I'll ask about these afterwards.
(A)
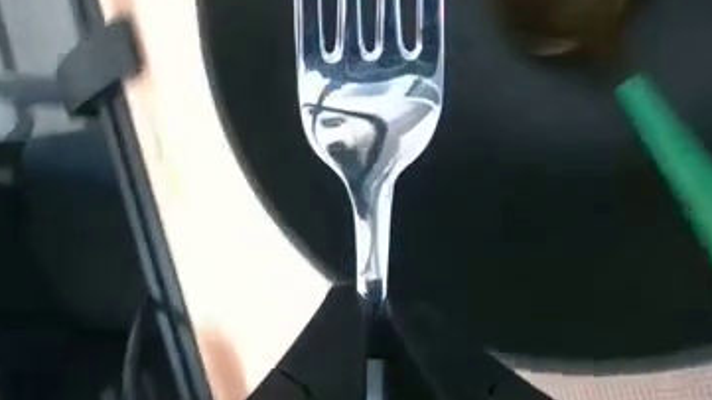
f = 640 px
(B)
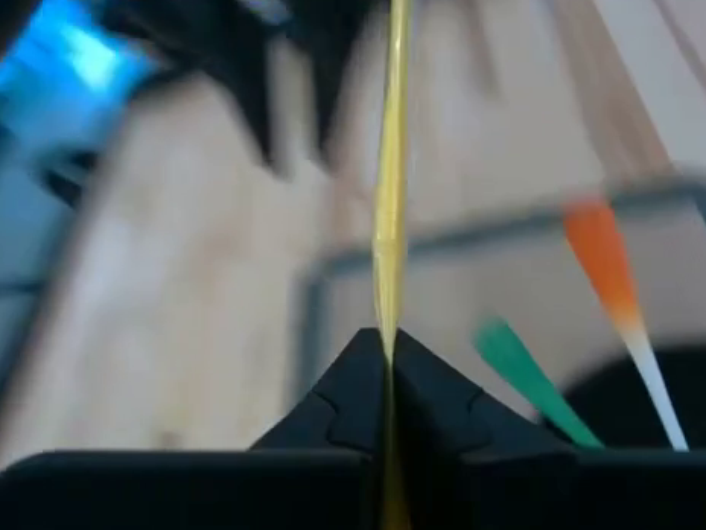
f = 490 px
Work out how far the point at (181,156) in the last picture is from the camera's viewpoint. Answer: Around 55.0 cm
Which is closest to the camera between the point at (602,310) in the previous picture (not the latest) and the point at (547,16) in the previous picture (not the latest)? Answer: The point at (602,310) in the previous picture (not the latest)
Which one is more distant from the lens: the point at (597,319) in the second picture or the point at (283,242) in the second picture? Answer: The point at (283,242) in the second picture
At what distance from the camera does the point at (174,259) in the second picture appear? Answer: Around 45.9 cm
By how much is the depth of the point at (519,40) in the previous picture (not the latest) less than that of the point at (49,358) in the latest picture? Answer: 28.4 cm
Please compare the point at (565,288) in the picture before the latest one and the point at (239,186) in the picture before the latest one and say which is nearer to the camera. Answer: The point at (565,288) in the picture before the latest one
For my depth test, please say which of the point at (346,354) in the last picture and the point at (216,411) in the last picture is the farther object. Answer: The point at (216,411) in the last picture
